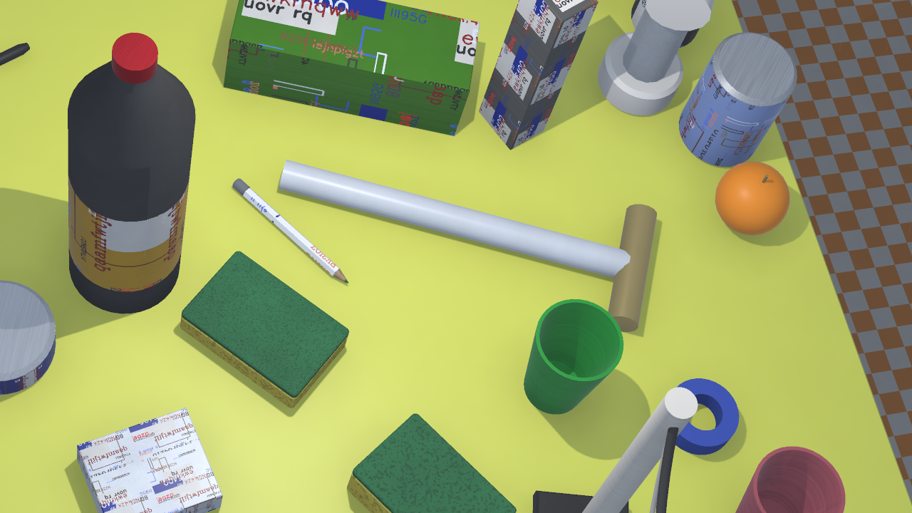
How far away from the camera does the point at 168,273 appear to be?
144.8cm

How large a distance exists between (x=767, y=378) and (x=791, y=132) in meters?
1.141

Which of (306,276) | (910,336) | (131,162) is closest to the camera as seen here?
(131,162)

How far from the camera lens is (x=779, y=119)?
2643 mm

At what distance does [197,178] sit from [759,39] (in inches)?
19.28

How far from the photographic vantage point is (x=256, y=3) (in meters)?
1.544

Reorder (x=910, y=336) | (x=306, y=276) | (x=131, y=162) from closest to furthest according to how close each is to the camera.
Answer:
(x=131, y=162), (x=306, y=276), (x=910, y=336)

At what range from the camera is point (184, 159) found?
1.305 metres

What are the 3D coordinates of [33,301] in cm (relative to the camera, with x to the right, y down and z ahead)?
(-32.6, 3.5, 142.6)

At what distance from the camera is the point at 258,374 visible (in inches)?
57.00

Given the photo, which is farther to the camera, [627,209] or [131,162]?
[627,209]

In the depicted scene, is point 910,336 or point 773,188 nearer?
point 773,188

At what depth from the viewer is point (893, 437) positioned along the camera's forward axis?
244.0cm

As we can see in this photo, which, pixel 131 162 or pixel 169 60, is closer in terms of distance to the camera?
pixel 131 162

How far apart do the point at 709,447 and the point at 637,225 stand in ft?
0.660

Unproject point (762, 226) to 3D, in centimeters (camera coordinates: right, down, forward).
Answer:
(26.1, -2.6, 157.6)

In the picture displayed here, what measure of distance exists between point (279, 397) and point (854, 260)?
130.3 cm

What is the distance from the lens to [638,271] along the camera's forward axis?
154.5 centimetres

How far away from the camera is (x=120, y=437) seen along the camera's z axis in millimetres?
1395

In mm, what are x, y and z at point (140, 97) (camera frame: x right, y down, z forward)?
(-211, -107, 1240)

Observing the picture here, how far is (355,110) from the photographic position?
158.9 cm

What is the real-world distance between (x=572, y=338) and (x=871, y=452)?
10.75 inches

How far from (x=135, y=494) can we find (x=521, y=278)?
0.377m
